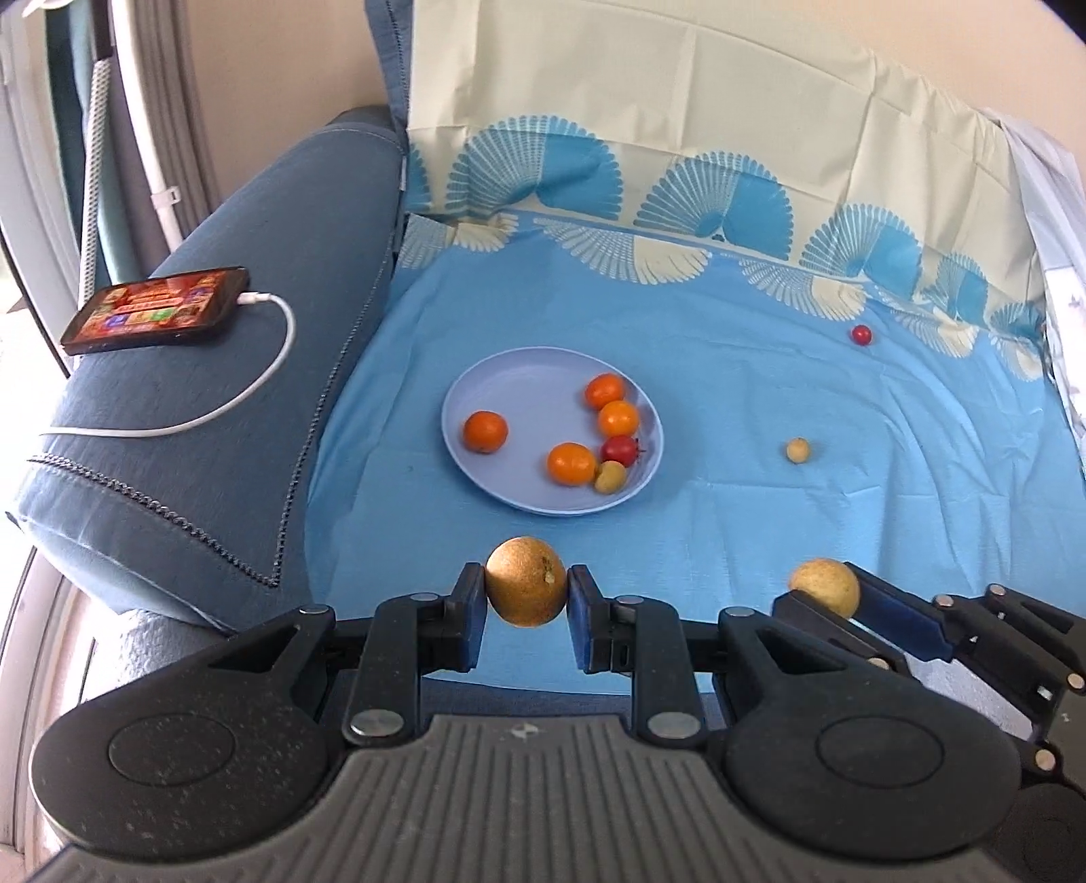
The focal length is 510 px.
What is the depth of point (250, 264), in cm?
34.1
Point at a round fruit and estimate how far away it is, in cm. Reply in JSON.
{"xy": [526, 574], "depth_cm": 13.3}
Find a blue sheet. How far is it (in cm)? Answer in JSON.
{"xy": [941, 476], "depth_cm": 45.9}
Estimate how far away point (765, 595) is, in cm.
36.6
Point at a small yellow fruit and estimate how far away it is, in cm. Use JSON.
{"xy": [827, 581], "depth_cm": 14.3}
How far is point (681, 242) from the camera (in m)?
0.69
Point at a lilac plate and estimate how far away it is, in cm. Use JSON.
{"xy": [533, 384], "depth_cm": 48.0}
